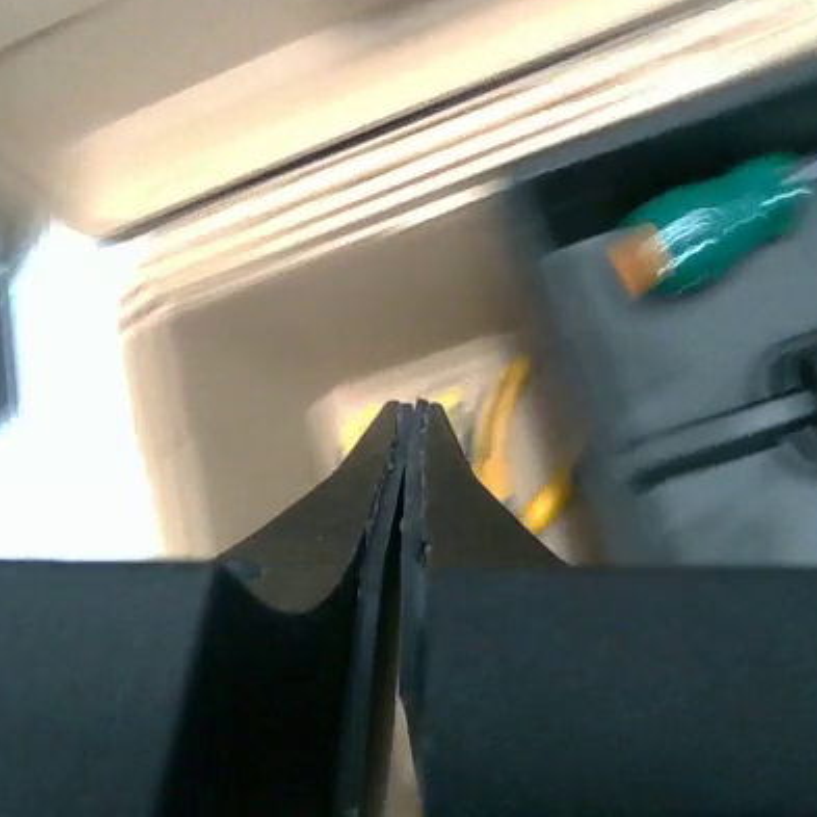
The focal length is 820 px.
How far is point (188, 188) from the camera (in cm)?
29.5
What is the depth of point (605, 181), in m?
0.28
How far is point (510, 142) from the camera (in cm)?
28.5
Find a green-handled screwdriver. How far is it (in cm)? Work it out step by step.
Location: (720, 223)
Edges: (734, 168), (771, 243)
Span in pixels = sqrt((771 - 734)^2 + (243 - 168)^2) = 84 px
Physical span ≈ 2.9 cm
Distance from the camera = focal length * physical span / span in pixels = 820 * 2.9 / 84 = 28.3 cm
